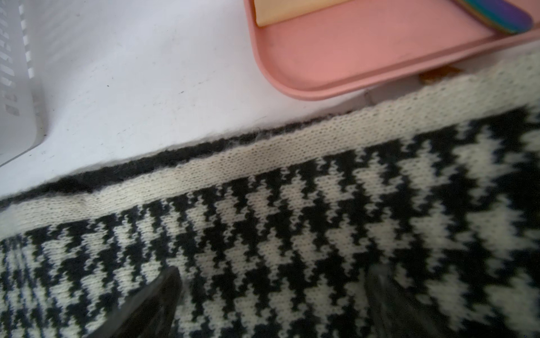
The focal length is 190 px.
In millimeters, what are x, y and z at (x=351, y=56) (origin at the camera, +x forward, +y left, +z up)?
(106, -46, 58)

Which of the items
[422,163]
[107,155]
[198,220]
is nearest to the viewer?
[422,163]

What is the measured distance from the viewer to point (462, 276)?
8.2cm

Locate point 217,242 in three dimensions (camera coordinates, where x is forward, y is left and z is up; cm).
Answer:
(10.5, 2.9, -3.9)

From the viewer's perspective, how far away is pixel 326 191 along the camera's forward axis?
0.095 m

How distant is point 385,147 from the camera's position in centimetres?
9.1

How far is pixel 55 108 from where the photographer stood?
0.505ft

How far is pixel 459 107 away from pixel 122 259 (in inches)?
7.68

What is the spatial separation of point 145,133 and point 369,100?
0.147 m

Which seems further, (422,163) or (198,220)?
(198,220)

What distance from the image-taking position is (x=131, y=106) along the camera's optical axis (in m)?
0.138

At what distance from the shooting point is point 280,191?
10.0 cm

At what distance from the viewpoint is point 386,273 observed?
84 mm

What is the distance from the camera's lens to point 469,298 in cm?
8.1

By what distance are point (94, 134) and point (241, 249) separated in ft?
0.460

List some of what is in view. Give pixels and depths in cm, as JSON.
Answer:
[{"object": "pink tray", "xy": [321, 58], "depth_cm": 11.0}, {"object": "houndstooth", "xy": [292, 233], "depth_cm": 9.7}]

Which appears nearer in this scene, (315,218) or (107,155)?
(315,218)

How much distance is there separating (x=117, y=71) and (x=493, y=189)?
9.23 inches
